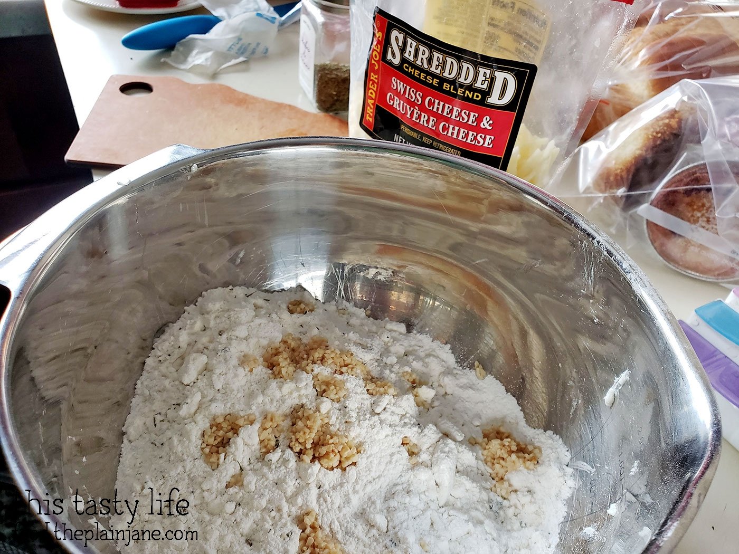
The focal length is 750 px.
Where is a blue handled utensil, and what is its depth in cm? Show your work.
Location: (168, 31)
Endpoints: (121, 43), (219, 19)
Span in pixels = sqrt((219 - 121)^2 + (43 - 19)^2) = 101 px
True span ≈ 9.4 cm
Depth = focal length * true span / span in pixels = 750 * 9.4 / 101 = 69.8 cm
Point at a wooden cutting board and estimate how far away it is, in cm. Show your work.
Location: (185, 120)
Endpoints: (81, 129), (342, 120)
Span in pixels = sqrt((342 - 81)^2 + (129 - 120)^2) = 261 px
True span ≈ 22.4 cm
Depth = focal length * true span / span in pixels = 750 * 22.4 / 261 = 64.4 cm
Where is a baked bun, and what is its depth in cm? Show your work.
Location: (641, 155)
Endpoints: (603, 193), (687, 110)
Span in pixels = sqrt((687 - 603)^2 + (193 - 110)^2) = 118 px
True span ≈ 8.7 cm
Depth = focal length * true span / span in pixels = 750 * 8.7 / 118 = 55.3 cm
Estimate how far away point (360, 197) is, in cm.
52.5
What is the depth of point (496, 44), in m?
0.513
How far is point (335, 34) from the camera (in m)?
0.633
